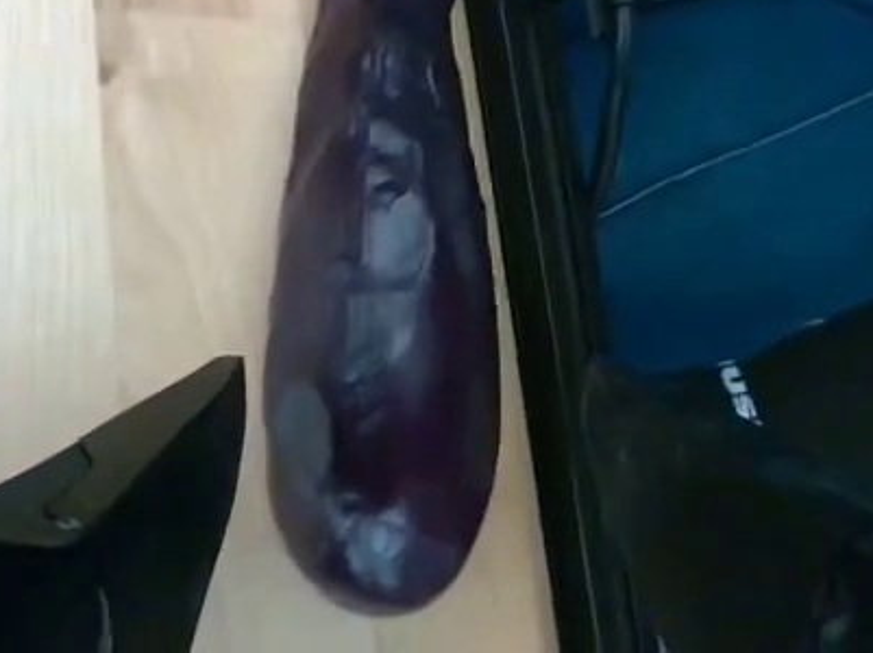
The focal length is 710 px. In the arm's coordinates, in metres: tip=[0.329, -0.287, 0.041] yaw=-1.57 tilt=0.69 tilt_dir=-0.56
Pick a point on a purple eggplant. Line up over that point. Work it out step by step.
Purple eggplant: pixel (384, 284)
Where the gripper would land: (358, 395)
Error right in the picture ≈ 0.004 m
Error up in the picture ≈ 0.020 m
Picture right, in the arm's axes = (cos(yaw), sin(yaw)) = (cos(-1.57), sin(-1.57)) = (0.001, -1.000)
Picture up, in the arm's axes = (-sin(yaw), cos(yaw)) = (1.000, 0.001)
Move = error right × picture right + error up × picture up = 0.004 × (0.001, -1.000) + 0.020 × (1.000, 0.001) = (0.020, -0.004) m
New position = tip + move = (0.329, -0.287) + (0.020, -0.004) = (0.349, -0.291) m
Distance to move = √(0.020² + (-0.004)²) = 0.02040 m
Lined up before the move (within 0.02 m)? 0.02040 ≥ 0.02, so no
